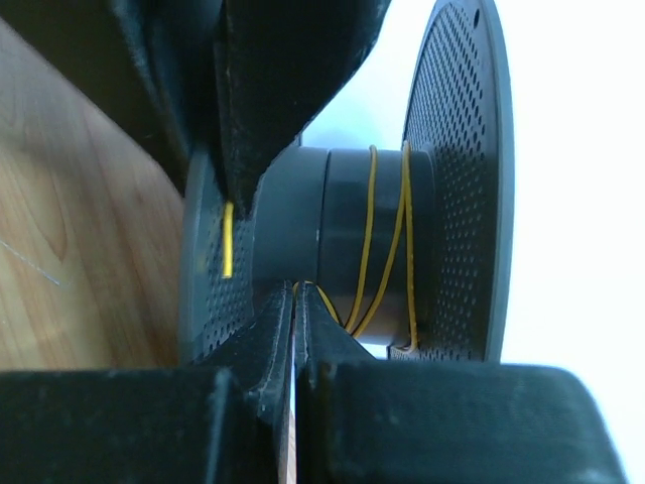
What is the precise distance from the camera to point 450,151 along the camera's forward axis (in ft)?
0.427

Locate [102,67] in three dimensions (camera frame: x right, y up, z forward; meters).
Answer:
(-0.035, 0.028, 0.066)

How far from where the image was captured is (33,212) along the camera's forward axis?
0.108 m

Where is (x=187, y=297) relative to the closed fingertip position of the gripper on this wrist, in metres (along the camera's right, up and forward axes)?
(-0.011, 0.005, -0.060)

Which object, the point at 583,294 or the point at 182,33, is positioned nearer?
the point at 182,33

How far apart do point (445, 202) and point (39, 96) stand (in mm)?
127

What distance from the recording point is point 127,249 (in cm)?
14.5

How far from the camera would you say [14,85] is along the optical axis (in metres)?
0.113

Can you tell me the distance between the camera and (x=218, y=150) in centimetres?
9.3

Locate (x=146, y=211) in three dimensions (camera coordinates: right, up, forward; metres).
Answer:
(-0.070, 0.012, 0.167)

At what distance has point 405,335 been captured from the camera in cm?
15.5

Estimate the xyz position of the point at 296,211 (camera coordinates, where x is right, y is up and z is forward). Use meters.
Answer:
(-0.009, 0.011, 0.152)

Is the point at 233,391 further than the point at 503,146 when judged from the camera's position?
No

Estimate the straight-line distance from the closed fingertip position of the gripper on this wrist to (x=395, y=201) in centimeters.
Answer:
5.2

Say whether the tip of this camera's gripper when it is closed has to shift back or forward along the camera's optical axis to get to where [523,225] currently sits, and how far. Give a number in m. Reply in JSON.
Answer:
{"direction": "forward", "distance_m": 0.133}

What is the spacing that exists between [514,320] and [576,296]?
4.0 cm

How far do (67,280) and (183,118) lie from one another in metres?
0.064

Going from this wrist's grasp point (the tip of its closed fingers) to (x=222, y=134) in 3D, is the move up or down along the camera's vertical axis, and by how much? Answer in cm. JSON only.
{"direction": "up", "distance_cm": 3.8}

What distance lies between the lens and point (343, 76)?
65mm

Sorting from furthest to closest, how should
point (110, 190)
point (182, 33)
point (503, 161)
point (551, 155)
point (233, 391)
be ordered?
point (551, 155), point (110, 190), point (503, 161), point (182, 33), point (233, 391)

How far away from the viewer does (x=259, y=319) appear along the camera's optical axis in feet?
0.344

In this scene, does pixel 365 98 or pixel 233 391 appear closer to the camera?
pixel 233 391

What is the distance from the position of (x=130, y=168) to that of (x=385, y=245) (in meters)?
0.101

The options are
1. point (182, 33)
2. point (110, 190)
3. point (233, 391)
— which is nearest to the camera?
point (233, 391)

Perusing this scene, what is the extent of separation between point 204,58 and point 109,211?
0.265ft

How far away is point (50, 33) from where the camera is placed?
0.198 feet

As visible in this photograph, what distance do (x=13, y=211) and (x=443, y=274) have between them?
11.8 cm
